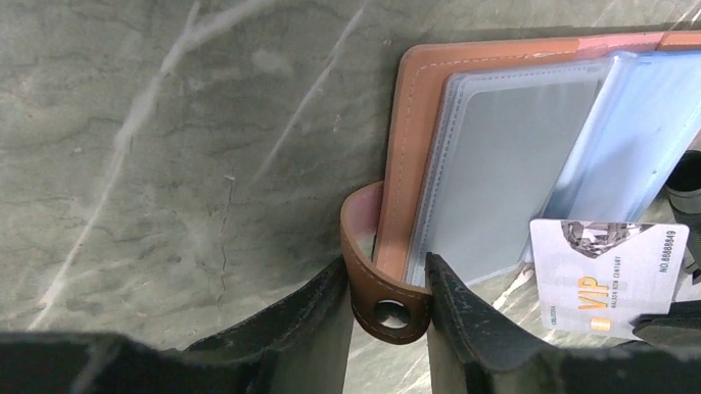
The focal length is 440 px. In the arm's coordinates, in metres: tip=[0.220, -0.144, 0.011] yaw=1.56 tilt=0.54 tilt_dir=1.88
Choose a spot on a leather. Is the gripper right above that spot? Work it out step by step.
Leather: pixel (378, 206)
Spot straight below the gripper: (387, 260)
Offset right in the image ≈ -0.002 m
Offset up in the image ≈ 0.024 m
Image right, in the arm's axes = (cos(yaw), sin(yaw)) = (cos(1.56), sin(1.56)) = (0.011, 1.000)
Image up, in the arm's axes = (-sin(yaw), cos(yaw)) = (-1.000, 0.011)
Move = offset right · image right + offset up · image up = -0.002 · (0.011, 1.000) + 0.024 · (-1.000, 0.011) = (-0.024, -0.002) m
Goal = tip + move = (0.220, -0.144) + (-0.024, -0.002) = (0.196, -0.146) m
Distance to move = √((-0.024)² + (-0.002)²) = 0.024 m
Lined up (within 0.02 m)? 0.024 ≥ 0.02, so no
